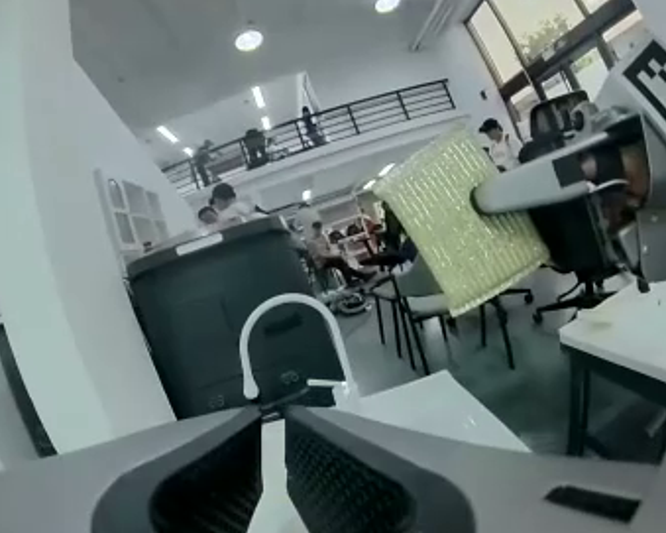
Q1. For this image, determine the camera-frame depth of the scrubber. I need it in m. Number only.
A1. 0.23

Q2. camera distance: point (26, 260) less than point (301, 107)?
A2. Yep

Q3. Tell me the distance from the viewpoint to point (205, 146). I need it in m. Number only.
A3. 5.47

